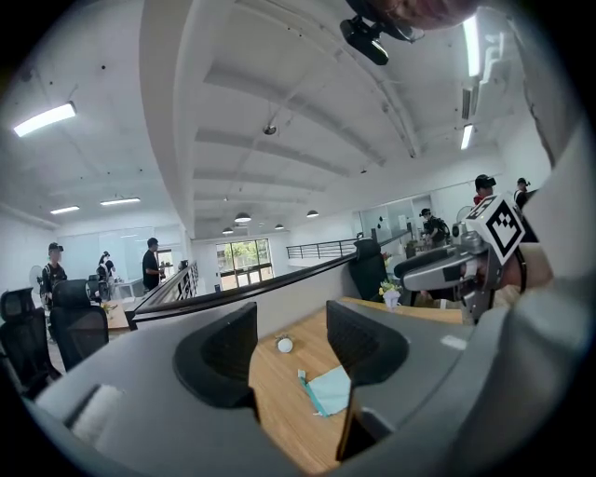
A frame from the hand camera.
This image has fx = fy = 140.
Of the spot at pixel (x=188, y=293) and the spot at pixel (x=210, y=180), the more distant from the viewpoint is the spot at pixel (x=210, y=180).
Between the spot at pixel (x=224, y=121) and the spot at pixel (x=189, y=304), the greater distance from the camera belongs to the spot at pixel (x=224, y=121).
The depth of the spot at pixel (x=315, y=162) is 4.37 m.
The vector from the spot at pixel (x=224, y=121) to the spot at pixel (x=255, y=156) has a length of 1.40 m.
